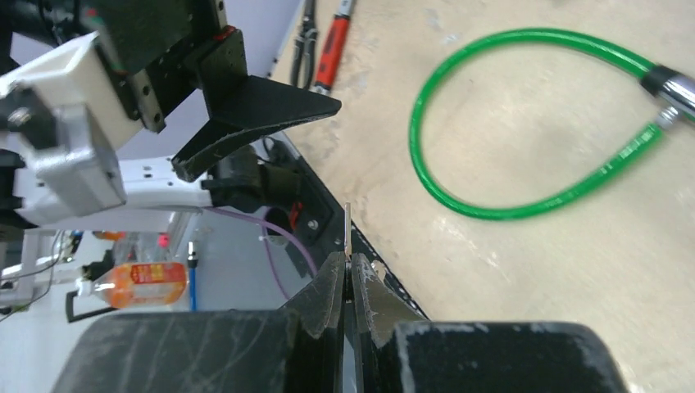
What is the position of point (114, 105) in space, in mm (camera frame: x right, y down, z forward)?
(-127, -51, 187)

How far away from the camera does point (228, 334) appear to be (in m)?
0.032

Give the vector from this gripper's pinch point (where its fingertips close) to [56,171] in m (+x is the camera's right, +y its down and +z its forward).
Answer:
(-0.127, -0.039, 0.004)

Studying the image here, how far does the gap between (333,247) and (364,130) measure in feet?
0.545

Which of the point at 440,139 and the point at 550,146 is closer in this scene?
the point at 550,146

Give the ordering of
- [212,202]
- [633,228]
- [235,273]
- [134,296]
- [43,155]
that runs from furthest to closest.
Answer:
[134,296] > [235,273] > [212,202] > [633,228] > [43,155]

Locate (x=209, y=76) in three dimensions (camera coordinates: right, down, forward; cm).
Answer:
(-9.6, -8.3, 23.5)

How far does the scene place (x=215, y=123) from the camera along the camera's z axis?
0.799 feet

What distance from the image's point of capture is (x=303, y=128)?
57.8cm

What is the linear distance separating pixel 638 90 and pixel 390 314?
30.5 centimetres

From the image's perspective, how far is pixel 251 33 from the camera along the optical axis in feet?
2.189

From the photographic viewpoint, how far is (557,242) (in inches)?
11.90

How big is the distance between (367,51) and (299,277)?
0.340 m

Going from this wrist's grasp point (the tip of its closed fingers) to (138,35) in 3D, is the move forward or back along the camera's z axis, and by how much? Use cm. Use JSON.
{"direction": "forward", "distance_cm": 2.4}

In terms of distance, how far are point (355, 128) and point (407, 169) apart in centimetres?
11.3

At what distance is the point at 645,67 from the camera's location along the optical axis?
10.27 inches

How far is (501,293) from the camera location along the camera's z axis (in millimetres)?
332

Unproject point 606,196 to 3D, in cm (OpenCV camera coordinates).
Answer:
(20.1, -0.4, 28.0)

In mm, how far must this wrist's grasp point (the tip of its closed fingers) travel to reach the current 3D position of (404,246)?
276

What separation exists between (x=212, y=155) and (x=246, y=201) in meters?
0.247

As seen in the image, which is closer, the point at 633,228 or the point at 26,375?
the point at 633,228

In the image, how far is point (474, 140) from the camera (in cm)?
36.4

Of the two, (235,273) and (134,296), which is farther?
(134,296)

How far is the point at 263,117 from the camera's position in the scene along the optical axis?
250 millimetres

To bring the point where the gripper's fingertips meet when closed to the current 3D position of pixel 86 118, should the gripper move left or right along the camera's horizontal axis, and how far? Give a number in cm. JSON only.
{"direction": "left", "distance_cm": 12.2}

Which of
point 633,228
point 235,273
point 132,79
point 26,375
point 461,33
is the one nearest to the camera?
point 132,79

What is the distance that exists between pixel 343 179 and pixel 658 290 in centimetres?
35.3
